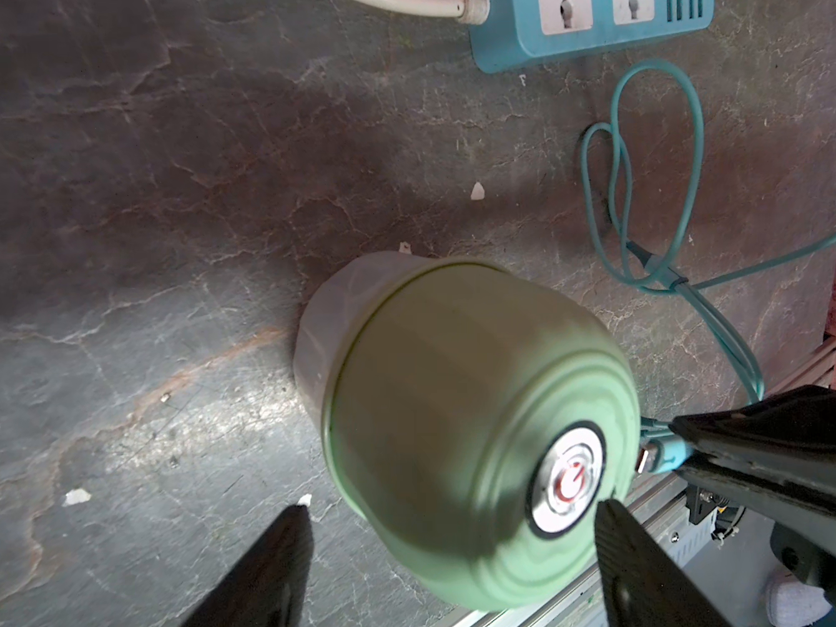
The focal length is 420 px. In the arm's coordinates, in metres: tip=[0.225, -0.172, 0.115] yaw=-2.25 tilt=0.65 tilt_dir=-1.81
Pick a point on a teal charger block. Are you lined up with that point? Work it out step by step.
Teal charger block: pixel (509, 42)
Spot straight below the gripper: (452, 523)
Offset right in the image ≈ 0.084 m
Offset up in the image ≈ 0.127 m
Image right, in the arm's axes = (cos(yaw), sin(yaw)) = (cos(-2.25), sin(-2.25)) = (-0.628, -0.778)
Image up, in the arm's axes = (-sin(yaw), cos(yaw)) = (0.778, -0.628)
Move = offset right · image right + offset up · image up = 0.084 · (-0.628, -0.778) + 0.127 · (0.778, -0.628) = (0.046, -0.145) m
New position = tip + move = (0.225, -0.172) + (0.046, -0.145) = (0.271, -0.317) m
Distance to move = √(0.046² + (-0.145)²) = 0.152 m
Lined up (within 0.02 m)? 0.152 ≥ 0.02, so no
